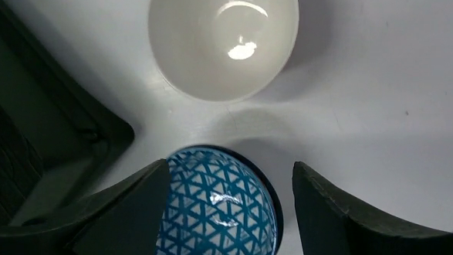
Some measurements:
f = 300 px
With the white bowl at column 224, row 8 as the fixed target, is the blue floral bowl at column 217, row 243 moved down or up in the image?
1. down 2. up
2. up
Hey, can you tell whether the gripper is left or right of the blue floral bowl at column 217, row 243 in this picture?
1. left 2. right
2. right
